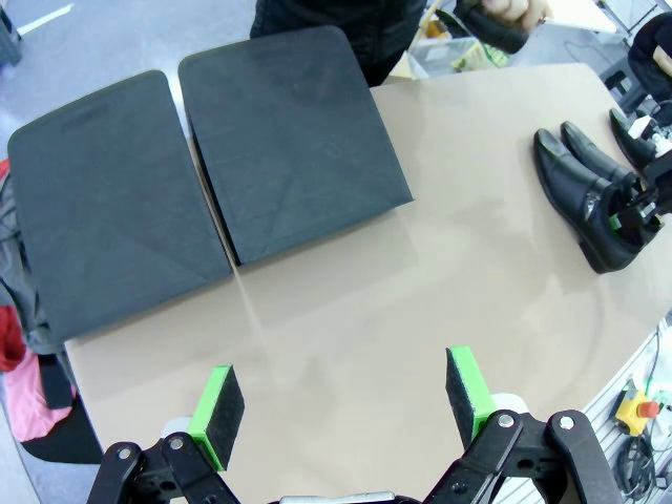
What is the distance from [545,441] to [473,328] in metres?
0.412

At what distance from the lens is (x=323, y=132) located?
1.368ft

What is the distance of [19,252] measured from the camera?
588mm

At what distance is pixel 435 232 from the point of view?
0.507 m

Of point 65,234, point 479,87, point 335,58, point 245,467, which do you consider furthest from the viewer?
point 479,87

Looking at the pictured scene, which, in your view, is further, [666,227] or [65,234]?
[666,227]

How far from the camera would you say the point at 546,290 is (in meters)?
0.517

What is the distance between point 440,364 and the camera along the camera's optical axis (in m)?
0.454

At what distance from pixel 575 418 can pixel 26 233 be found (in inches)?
18.72

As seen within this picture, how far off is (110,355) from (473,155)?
1.907 ft

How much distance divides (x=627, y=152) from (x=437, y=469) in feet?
2.499

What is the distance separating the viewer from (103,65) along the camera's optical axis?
5.008ft

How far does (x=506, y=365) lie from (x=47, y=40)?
2.656 meters

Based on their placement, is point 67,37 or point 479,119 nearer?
point 479,119

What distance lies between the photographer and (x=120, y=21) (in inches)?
64.17

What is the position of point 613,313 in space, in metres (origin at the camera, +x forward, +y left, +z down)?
(0.534, -0.474, 0.096)

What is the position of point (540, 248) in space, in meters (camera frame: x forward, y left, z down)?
(0.537, -0.312, -0.015)

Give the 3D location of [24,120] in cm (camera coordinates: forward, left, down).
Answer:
(134.9, 158.1, -69.2)

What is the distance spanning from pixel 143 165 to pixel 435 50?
180.3cm

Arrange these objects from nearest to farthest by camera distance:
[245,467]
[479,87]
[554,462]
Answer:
1. [554,462]
2. [245,467]
3. [479,87]

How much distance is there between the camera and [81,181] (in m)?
0.337

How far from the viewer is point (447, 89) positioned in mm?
596

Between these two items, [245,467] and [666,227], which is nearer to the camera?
[245,467]
